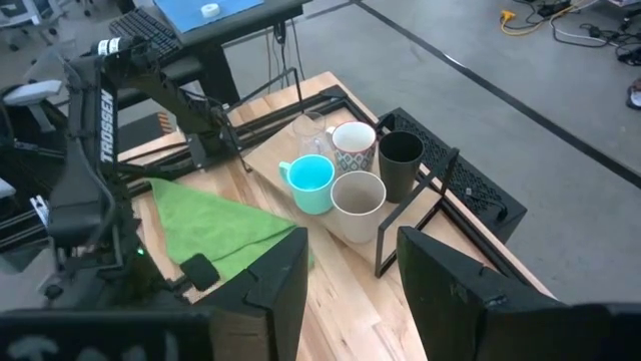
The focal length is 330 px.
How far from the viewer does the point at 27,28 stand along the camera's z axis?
300.8cm

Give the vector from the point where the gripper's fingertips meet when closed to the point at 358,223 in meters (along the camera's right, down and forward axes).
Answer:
(0.048, 0.047, 0.409)

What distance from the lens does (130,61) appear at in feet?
1.424

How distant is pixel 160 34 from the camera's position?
100.1cm

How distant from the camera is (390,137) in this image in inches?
22.94

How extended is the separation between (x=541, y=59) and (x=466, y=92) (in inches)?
27.29

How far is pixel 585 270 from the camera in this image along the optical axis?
1.366m

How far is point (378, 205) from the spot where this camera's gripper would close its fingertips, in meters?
0.436

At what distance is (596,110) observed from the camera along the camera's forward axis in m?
1.957

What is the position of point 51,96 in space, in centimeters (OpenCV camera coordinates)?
(-117.8, -37.1, 140.3)

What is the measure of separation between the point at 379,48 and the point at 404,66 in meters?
0.331

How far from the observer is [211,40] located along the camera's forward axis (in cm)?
100.1

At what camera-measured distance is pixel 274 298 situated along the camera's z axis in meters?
0.062

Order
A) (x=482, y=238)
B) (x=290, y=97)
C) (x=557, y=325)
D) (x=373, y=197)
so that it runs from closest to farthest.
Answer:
(x=557, y=325)
(x=373, y=197)
(x=482, y=238)
(x=290, y=97)

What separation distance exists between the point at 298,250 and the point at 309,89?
0.931m

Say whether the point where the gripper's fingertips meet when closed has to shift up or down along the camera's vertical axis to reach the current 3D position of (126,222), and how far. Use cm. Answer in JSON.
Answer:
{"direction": "down", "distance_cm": 2.7}

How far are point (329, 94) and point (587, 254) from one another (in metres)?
1.365

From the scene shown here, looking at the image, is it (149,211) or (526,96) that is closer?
(149,211)

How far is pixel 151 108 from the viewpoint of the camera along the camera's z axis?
233.8 cm

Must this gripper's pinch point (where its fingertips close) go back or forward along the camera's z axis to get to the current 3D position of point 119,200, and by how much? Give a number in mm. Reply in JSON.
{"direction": "forward", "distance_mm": 257}

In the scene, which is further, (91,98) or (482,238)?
(482,238)

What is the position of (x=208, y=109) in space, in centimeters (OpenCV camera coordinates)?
(-24.8, -15.9, 71.5)

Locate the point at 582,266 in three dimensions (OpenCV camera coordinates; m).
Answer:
(1.120, 0.362, 1.380)

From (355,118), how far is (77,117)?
2.068 ft

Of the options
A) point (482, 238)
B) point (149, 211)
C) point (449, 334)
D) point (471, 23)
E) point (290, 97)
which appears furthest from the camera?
point (471, 23)

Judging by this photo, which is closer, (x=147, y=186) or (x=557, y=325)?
(x=557, y=325)

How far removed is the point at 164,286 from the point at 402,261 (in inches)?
16.81
